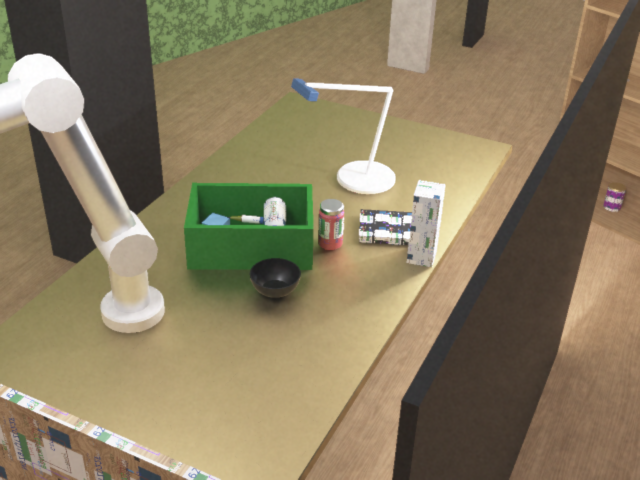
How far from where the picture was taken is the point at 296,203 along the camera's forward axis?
2133mm

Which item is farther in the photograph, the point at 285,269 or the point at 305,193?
the point at 305,193

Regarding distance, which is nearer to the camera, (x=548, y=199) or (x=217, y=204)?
(x=548, y=199)

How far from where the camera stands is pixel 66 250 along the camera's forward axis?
3.226 meters

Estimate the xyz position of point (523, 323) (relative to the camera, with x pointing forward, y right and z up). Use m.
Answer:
(1.601, 0.387, -0.159)

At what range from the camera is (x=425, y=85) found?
4.661 meters

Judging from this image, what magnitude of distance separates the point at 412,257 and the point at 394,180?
1.224 feet

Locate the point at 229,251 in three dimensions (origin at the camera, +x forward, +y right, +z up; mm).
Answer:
(1984, -213, -27)

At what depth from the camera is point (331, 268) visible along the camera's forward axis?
2029 millimetres

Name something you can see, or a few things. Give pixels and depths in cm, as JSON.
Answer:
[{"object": "book", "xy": [385, 227], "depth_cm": 214.3}, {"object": "jar", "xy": [330, 224], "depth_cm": 203.9}]

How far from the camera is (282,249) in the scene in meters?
1.985

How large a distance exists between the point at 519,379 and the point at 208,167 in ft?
3.504

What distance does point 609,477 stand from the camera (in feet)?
8.108

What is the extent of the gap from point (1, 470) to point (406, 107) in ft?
11.049

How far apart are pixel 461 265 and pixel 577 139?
1763mm

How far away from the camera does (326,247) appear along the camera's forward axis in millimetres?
2080

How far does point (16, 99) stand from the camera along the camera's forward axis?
145.3 cm

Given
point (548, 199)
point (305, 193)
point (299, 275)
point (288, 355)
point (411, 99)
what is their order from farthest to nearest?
1. point (411, 99)
2. point (305, 193)
3. point (299, 275)
4. point (288, 355)
5. point (548, 199)
